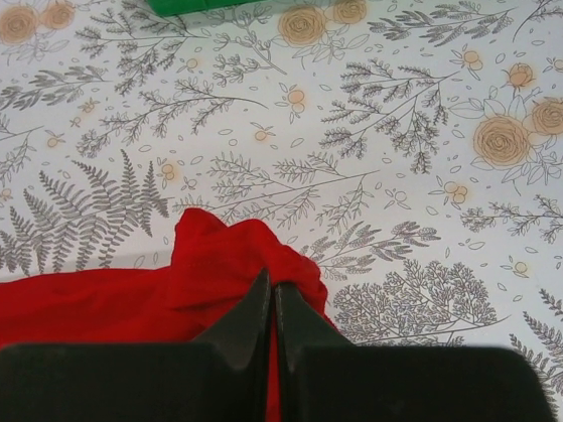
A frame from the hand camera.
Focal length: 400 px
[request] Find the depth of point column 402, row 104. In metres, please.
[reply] Somewhere near 0.307 m.
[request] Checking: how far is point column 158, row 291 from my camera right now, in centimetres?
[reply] I'd say 25.3 cm.
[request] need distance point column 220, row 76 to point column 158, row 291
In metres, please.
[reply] Straight line: 0.182 m.
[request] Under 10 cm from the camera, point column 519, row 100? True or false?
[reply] false
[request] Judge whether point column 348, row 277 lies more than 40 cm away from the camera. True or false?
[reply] false
